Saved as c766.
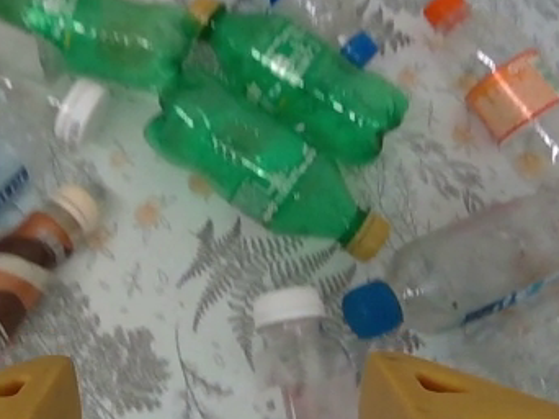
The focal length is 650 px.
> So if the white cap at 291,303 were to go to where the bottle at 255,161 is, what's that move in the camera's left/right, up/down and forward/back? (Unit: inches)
Left: 0.7 inches, then up: 3.0 inches, then forward: 1.1 inches.
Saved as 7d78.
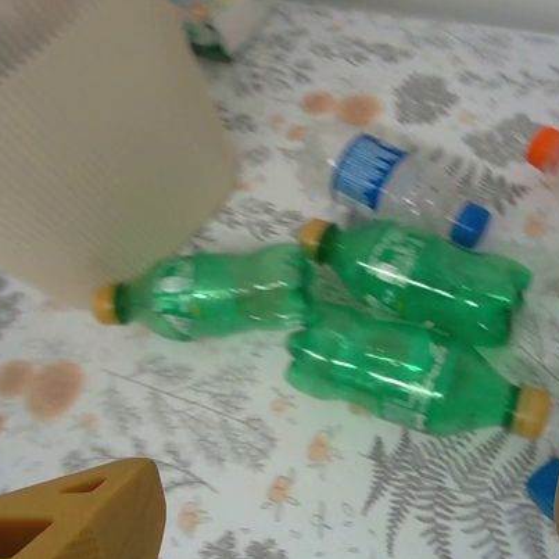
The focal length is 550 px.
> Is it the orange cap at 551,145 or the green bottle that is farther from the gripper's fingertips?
The orange cap.
